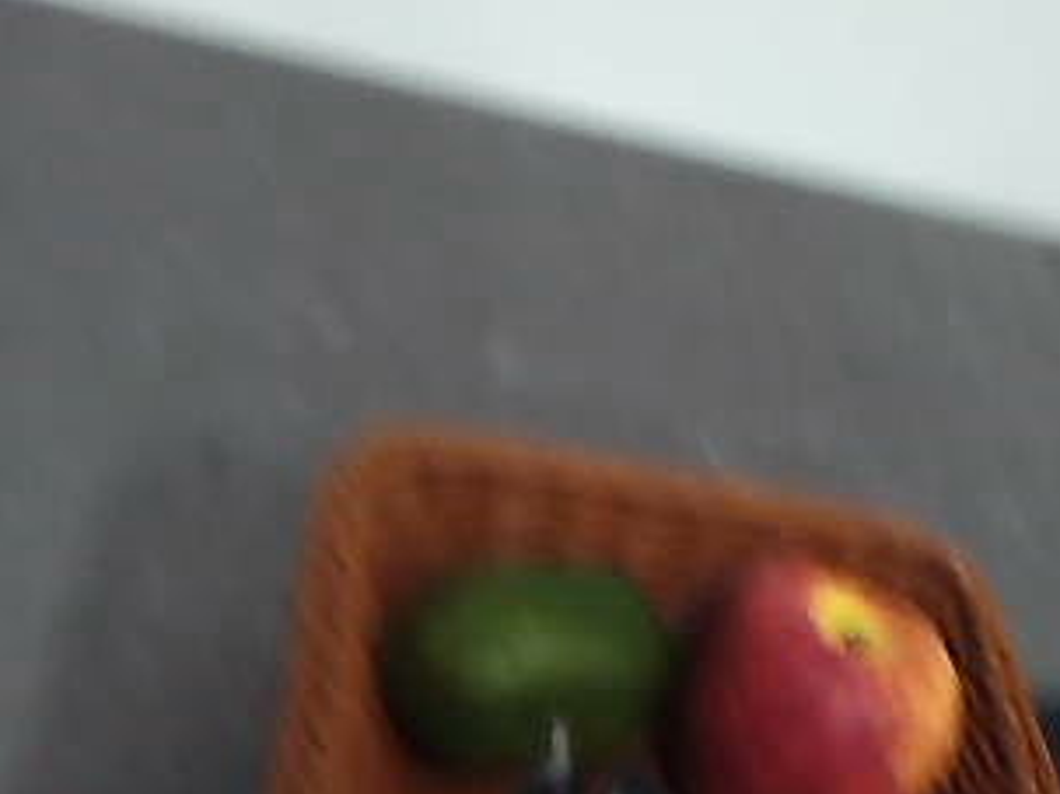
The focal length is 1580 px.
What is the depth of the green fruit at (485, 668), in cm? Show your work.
Physical size ≈ 7.4 cm
Edge pixels: (383, 668), (669, 668)
Apparent size = 669 - 383 = 286 px
Distance from the camera = focal length · physical size / apparent size = 1580 · 7.4 / 286 = 40.9 cm
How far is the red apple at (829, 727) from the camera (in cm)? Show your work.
Physical size ≈ 6.9 cm
Edge pixels: (691, 675), (946, 771)
Apparent size = √((946 - 691)² + (771 - 675)²) = 272 px
Distance from the camera = focal length · physical size / apparent size = 1580 · 6.9 / 272 = 40.1 cm
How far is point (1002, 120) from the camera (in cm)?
76.9
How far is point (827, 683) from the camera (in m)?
0.39
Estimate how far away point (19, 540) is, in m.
0.46
